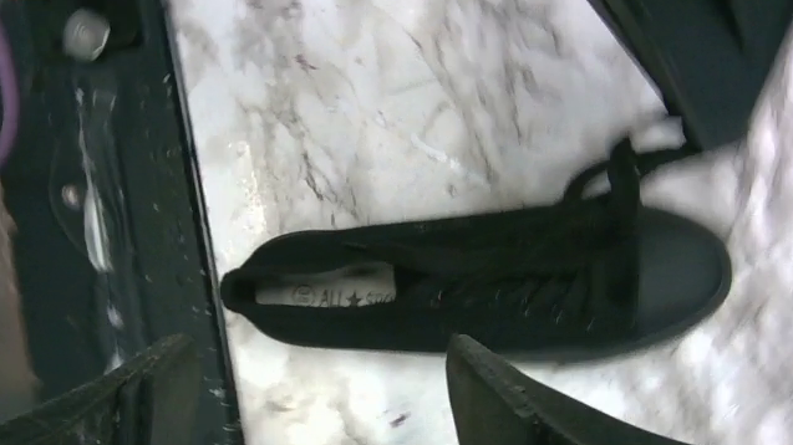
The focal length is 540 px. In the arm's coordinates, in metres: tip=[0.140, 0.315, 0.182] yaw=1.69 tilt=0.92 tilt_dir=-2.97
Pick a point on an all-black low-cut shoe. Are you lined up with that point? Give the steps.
All-black low-cut shoe: at (575, 280)
Where the gripper would land if lowered vertically: (348, 326)
Error right in the image ≈ 0.108 m
Error up in the image ≈ 0.021 m
Image right, in the arm's axes = (cos(yaw), sin(yaw)) = (cos(1.69), sin(1.69)) = (-0.119, 0.993)
Image up, in the arm's axes = (-sin(yaw), cos(yaw)) = (-0.993, -0.119)
Move = error right · image right + error up · image up = 0.108 · (-0.119, 0.993) + 0.021 · (-0.993, -0.119) = (-0.034, 0.105) m
New position = tip + move = (0.140, 0.315) + (-0.034, 0.105) = (0.106, 0.420) m
Distance to move = √((-0.034)² + 0.105²) = 0.110 m
Lined up (within 0.02 m)? 0.110 ≥ 0.02, so no
